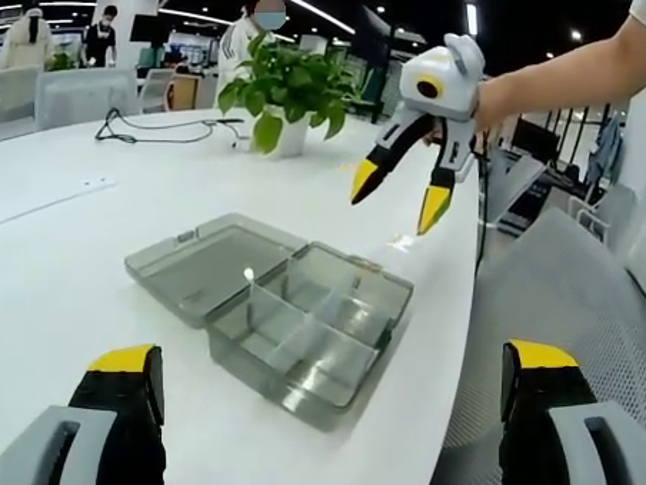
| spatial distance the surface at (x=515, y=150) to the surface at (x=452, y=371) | 139.6 inches. |
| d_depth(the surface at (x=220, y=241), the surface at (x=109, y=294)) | 3.4 inches. |
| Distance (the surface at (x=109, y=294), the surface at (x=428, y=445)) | 12.0 inches. |
